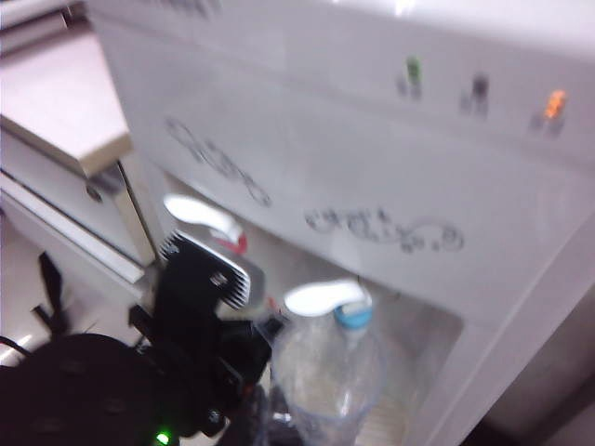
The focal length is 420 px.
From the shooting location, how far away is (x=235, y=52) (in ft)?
0.643

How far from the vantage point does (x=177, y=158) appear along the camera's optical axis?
0.931ft

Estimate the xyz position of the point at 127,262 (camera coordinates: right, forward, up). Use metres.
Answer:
(-0.236, 0.573, -0.055)

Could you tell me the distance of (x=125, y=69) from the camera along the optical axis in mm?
260

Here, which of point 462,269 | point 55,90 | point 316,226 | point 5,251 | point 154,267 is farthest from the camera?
point 5,251

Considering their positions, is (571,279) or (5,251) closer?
(571,279)

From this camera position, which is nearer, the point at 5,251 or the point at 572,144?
the point at 572,144

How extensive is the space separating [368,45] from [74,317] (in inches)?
48.53

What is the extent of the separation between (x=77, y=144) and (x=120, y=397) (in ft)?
1.061

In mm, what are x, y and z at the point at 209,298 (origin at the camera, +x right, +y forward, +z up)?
(-55, 250, -46)

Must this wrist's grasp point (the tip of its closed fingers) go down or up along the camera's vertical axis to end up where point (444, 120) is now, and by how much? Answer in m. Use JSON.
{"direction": "up", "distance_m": 0.075}

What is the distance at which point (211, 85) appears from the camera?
0.720 feet

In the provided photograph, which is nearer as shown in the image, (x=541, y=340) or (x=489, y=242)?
(x=489, y=242)

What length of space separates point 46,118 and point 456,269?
0.457 meters

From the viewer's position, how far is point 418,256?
0.681 feet

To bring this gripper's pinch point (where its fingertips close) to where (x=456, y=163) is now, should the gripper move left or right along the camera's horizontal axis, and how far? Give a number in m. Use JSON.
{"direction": "right", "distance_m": 0.069}

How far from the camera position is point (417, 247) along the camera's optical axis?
0.671ft

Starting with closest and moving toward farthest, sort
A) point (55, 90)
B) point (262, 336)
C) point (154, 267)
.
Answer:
point (262, 336)
point (55, 90)
point (154, 267)

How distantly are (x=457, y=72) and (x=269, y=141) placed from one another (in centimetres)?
10.2

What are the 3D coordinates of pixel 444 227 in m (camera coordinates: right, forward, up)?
(0.063, 0.188, -0.002)

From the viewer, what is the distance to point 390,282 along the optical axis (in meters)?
0.231

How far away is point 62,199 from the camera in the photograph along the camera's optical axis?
1.935 feet

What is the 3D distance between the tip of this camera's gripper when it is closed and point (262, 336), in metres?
0.221

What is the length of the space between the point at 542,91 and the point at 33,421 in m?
0.220

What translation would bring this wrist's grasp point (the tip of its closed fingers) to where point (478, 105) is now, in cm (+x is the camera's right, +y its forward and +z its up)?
(7.0, 5.2, 7.8)

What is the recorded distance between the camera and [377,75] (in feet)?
0.531

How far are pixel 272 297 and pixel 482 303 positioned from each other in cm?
25.5
